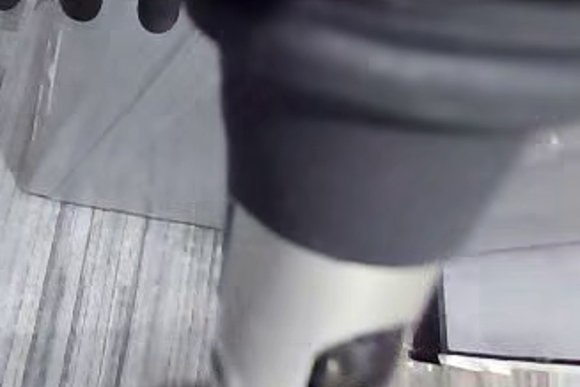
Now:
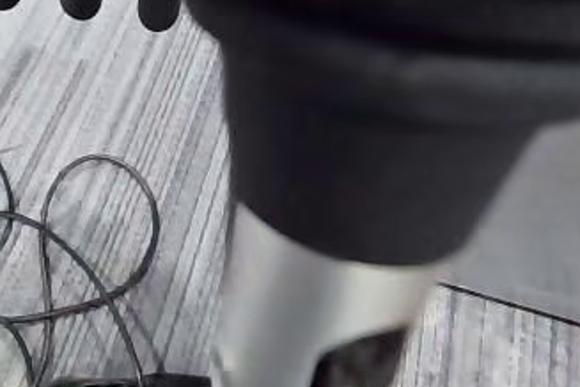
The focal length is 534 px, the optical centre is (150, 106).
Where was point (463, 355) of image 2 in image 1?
[149, 267]
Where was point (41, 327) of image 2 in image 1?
out of view
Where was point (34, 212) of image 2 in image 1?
out of view
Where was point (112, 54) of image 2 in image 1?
out of view
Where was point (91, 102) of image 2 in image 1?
out of view
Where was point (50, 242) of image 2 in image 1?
out of view
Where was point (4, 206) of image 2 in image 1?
out of view
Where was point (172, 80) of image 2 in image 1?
out of view
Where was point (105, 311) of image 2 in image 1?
out of view
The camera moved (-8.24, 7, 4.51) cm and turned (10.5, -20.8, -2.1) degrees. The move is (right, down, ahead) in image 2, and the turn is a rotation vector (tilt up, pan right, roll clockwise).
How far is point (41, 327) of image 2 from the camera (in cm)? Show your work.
In image 1: out of view, so can't triangulate
Estimated depth ≈ 51.0 cm
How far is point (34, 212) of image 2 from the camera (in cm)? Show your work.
In image 1: out of view, so can't triangulate
Estimated depth ≈ 56.3 cm
